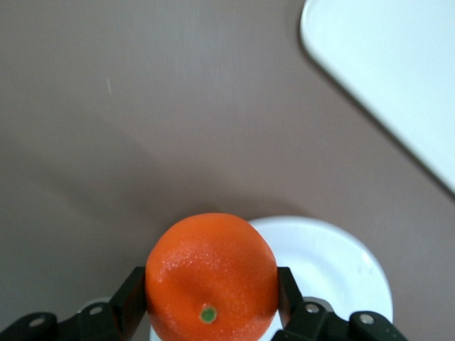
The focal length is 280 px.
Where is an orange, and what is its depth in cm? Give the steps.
Position in the image: (212, 276)
Opposite edges: (146, 277), (276, 277)
Apparent span = 276 - 146 = 130 px
True span ≈ 6.7 cm
Depth = focal length * true span / apparent span = 280 * 6.7 / 130 = 14.4 cm
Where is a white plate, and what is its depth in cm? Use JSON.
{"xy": [335, 270], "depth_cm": 25.3}
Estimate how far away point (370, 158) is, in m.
0.269
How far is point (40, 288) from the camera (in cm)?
25.3
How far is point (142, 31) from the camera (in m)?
0.226
